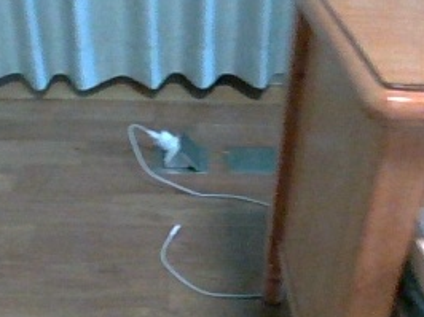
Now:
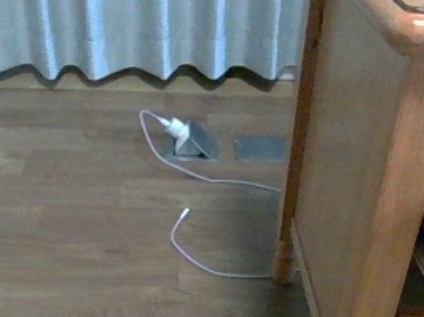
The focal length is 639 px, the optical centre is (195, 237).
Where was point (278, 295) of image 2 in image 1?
[266, 315]
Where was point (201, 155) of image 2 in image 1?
[191, 168]
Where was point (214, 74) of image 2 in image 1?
[203, 83]
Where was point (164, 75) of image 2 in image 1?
[154, 84]
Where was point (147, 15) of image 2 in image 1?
[135, 24]
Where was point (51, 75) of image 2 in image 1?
[40, 85]
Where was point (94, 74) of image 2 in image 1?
[84, 83]
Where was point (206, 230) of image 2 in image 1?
[196, 247]
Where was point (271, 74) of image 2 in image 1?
[260, 83]
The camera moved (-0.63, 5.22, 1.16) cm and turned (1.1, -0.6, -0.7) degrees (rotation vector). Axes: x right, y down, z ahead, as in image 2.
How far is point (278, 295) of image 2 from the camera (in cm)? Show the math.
Match in image 1: (266, 315)
Lens distortion: small
Corrected for the turn = (266, 315) rotated by (-1.1, 0.6, 0.7) degrees = (272, 328)
Parallax in y = 328 - 295 = 33 px
Pixels from centre = 328 - 237 = 91 px
Depth = (focal length * move down - pixels from centre * move ahead) / parallax = (639 * 5.22 - 91 * 1.16) / 33 = (3335.58 - 105.56) / 33 = 3230.02 / 33 = 97.9 cm
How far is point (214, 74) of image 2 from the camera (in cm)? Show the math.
Match in image 1: (203, 83)
Lens distortion: small
Corrected for the turn = (203, 83) rotated by (-1.1, 0.6, 0.7) degrees = (211, 96)
Parallax in y = 96 - 74 = 22 px
Pixels from centre = 96 - 237 = -141 px
Depth = (focal length * move down - pixels from centre * move ahead) / parallax = (639 * 5.22 - (-141) * 1.16) / 22 = (3335.58 - (-163.56)) / 22 = 3499.14 / 22 = 159.1 cm
